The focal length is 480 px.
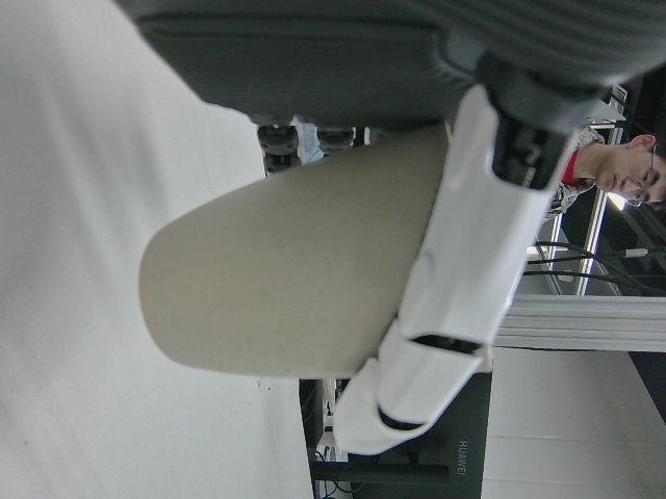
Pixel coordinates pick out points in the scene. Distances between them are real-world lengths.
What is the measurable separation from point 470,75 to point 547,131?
20 mm

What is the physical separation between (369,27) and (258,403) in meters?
0.519

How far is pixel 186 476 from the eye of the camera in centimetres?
36.6

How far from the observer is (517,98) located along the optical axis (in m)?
0.069

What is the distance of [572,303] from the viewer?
0.563 metres

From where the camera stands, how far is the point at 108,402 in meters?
0.270

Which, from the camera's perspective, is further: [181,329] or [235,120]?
[235,120]

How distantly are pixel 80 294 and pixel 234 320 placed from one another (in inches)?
6.38

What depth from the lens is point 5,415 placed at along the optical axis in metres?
0.200

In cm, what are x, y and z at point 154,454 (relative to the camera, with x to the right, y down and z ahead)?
(-12.0, 13.8, 31.9)

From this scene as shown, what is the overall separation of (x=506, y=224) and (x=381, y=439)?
0.062 meters

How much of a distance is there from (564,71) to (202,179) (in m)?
0.355

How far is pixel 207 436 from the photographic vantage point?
402mm

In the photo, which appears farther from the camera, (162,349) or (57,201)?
(57,201)

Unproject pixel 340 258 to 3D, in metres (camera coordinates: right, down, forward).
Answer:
(0.001, 0.002, 0.109)

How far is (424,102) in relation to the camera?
95 millimetres

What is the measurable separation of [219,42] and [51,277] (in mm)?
194

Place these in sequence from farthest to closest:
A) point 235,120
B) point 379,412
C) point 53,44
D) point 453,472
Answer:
point 453,472 > point 235,120 > point 53,44 > point 379,412

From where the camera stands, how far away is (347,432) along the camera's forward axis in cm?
11.9

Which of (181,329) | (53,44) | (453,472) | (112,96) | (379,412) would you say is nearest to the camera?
(379,412)

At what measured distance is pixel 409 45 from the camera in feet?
0.246

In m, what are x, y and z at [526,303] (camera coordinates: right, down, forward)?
(0.227, 0.066, 0.571)

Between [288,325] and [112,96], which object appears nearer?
[288,325]
